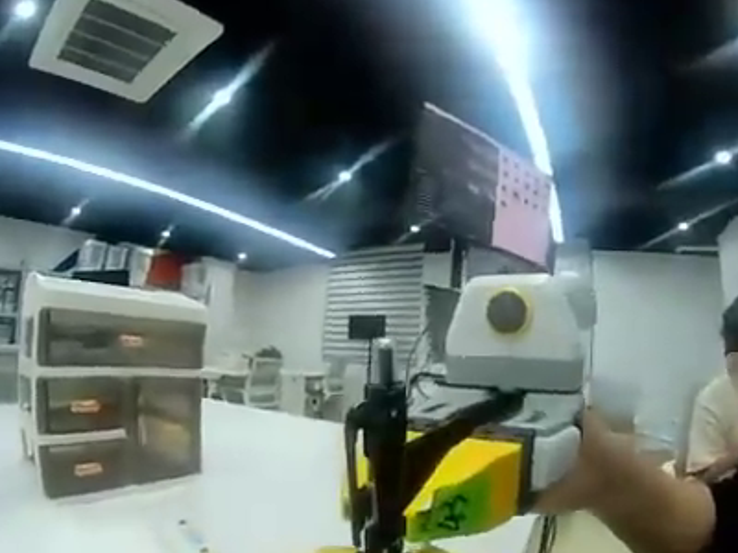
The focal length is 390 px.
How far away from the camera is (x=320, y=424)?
0.904m

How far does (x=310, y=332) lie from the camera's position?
5.720m

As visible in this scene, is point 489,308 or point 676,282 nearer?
point 489,308

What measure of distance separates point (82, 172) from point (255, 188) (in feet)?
6.689

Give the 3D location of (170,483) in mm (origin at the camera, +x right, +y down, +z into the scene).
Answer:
(-248, 238, 380)

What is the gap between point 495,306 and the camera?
0.191 metres

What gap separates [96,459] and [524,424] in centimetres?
41.3

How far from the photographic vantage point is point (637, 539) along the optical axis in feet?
0.631

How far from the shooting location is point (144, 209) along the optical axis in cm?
437.4

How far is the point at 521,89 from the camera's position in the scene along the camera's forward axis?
2.058m

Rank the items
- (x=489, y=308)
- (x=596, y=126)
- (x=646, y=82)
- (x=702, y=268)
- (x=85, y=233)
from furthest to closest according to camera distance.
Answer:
(x=85, y=233), (x=702, y=268), (x=596, y=126), (x=646, y=82), (x=489, y=308)

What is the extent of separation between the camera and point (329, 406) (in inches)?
189.33

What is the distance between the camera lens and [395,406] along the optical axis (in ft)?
0.278

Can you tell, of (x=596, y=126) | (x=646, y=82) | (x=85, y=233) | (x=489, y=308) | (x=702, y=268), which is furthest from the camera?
(x=85, y=233)

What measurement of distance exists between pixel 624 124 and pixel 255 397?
13.933 ft

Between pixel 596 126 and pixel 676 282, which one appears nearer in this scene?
pixel 596 126

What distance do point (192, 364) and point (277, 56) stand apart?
247.8cm

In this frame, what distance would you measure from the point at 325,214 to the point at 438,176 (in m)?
4.046

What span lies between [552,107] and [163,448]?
120.28 inches

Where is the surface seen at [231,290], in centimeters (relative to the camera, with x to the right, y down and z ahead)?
(-224.8, 16.0, 613.4)

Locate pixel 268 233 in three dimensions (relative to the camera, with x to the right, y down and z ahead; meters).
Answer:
(-1.417, -0.651, 5.418)

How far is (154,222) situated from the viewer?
15.734 feet

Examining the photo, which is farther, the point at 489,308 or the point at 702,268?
the point at 702,268
